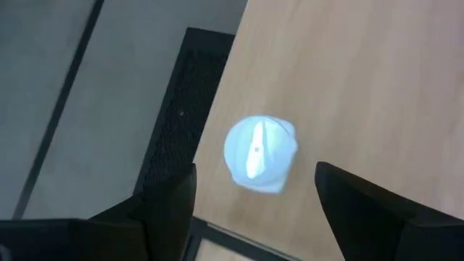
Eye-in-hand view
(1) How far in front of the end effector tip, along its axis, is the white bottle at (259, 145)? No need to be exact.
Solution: I'd say 2 centimeters.
